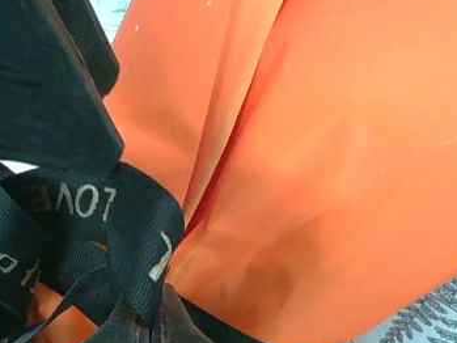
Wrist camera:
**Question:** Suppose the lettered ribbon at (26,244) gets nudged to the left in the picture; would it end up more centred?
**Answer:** No.

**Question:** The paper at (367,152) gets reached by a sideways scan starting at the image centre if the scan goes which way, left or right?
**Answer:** Right.

